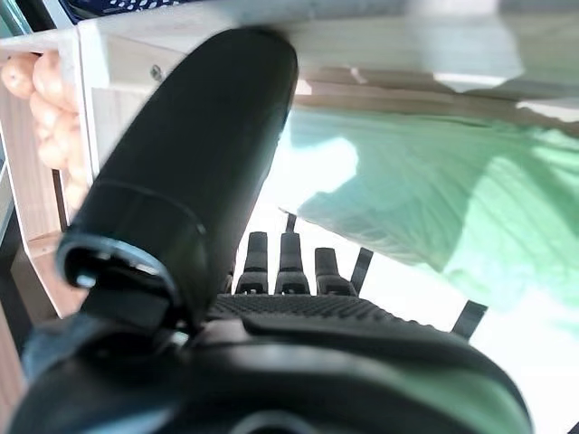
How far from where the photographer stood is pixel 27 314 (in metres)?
0.418

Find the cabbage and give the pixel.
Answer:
[407,200]
